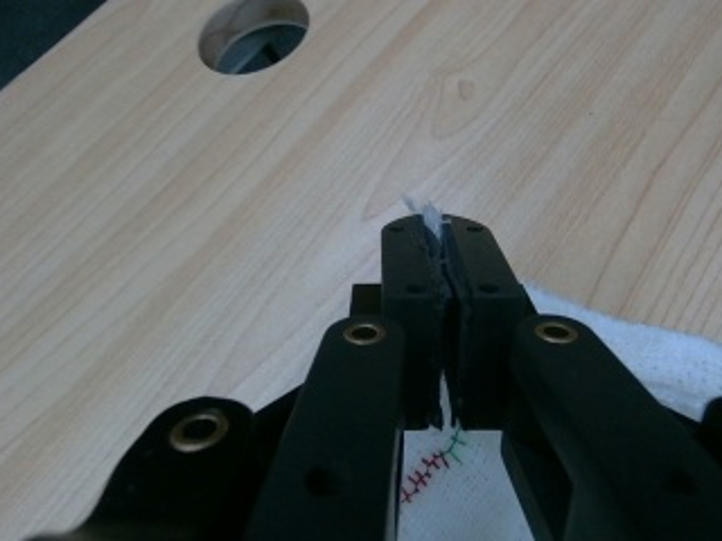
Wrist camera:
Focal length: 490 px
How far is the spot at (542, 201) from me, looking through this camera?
15.0 cm
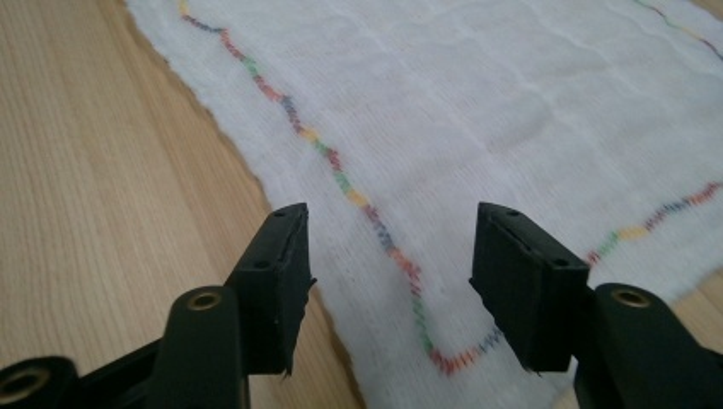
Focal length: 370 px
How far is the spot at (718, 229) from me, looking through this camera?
15.4 cm
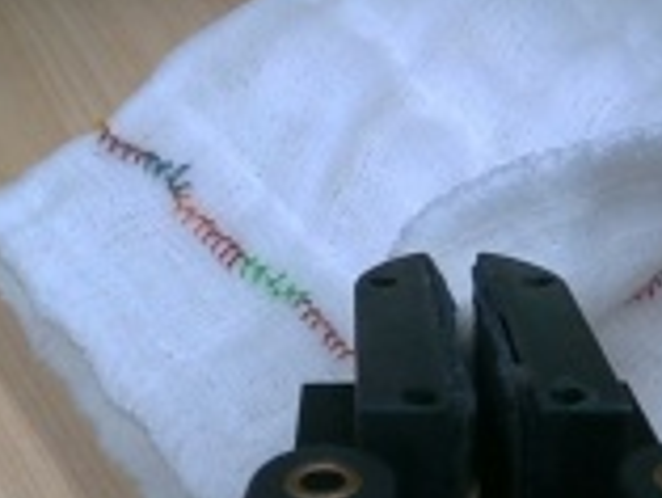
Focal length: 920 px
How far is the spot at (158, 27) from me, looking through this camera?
21.1 cm
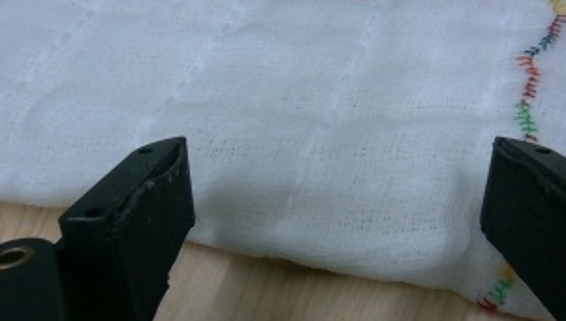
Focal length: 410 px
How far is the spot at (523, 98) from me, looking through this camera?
12.0 cm
